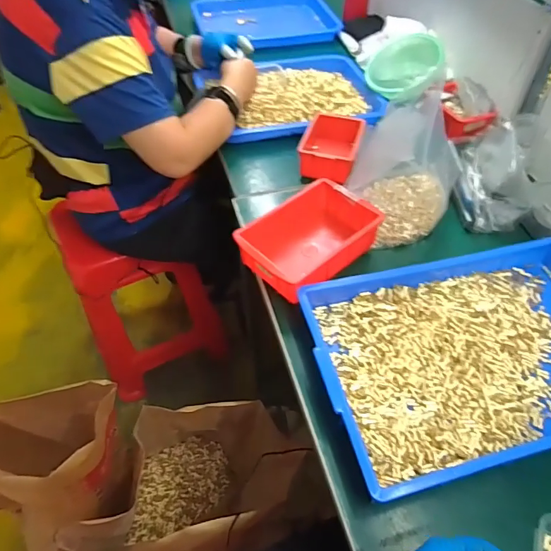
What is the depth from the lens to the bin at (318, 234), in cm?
65.2
